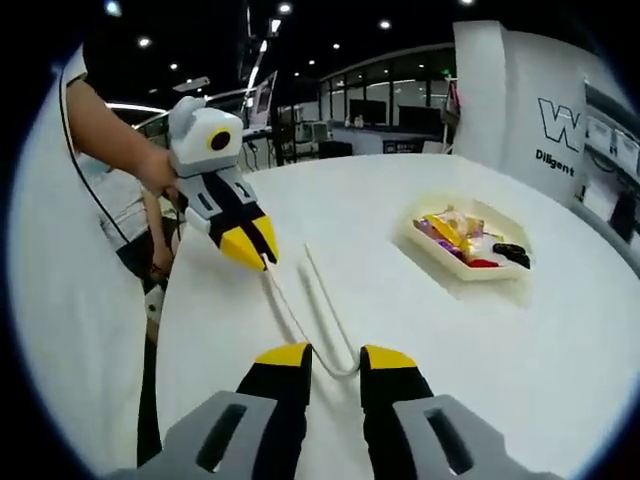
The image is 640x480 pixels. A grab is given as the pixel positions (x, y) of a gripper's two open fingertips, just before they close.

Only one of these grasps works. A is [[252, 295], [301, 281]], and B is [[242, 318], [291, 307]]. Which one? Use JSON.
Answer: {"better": "A", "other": "misses"}

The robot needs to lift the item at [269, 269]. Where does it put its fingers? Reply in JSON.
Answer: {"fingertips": [[267, 297], [292, 287]]}

